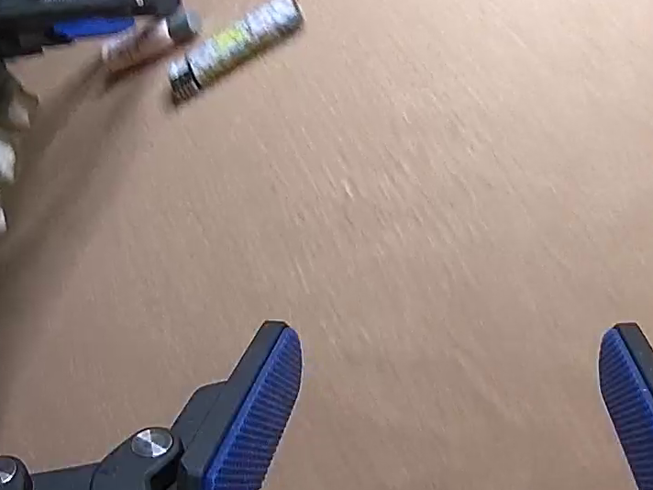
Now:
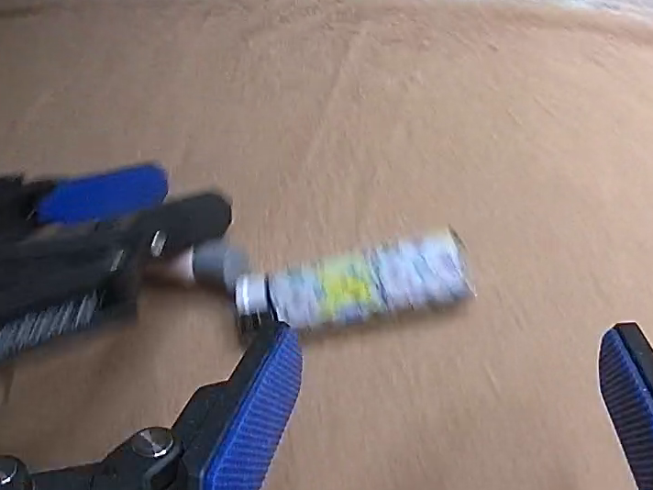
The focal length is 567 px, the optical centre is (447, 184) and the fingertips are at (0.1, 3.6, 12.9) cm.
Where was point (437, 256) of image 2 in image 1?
[279, 3]
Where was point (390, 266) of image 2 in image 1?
[254, 17]
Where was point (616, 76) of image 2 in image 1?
out of view
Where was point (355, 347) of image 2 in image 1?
[239, 75]
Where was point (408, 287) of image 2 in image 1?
[264, 23]
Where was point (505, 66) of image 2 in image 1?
out of view
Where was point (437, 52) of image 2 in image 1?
out of view
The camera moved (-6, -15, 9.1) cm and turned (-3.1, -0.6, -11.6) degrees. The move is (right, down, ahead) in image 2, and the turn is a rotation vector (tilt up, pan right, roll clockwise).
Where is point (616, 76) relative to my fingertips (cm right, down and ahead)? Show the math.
Match in image 1: out of view, so can't triangulate
Depth ~ 20.9 cm
Right of the camera ~ 6.5 cm
Down from the camera ~ -4.2 cm
From the fingertips = (right, down, depth) - fingertips = (6.5, -4.2, 20.9) - (0.1, 3.6, 12.9) = (6.4, -7.8, 8.0) cm
Between the fingers? no
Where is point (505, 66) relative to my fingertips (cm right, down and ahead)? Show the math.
Match in image 1: out of view, so can't triangulate
Depth ~ 22.2 cm
Right of the camera = (x - centre x) * depth / focal length = (505 - 447) * 22.2 / 567 = 2.3 cm
Down from the camera = (y - centre y) * depth / focal length = (66 - 184) * 22.2 / 567 = -4.6 cm
From the fingertips = (right, down, depth) - fingertips = (2.3, -4.6, 22.2) - (0.1, 3.6, 12.9) = (2.2, -8.2, 9.3) cm
Between the fingers? no
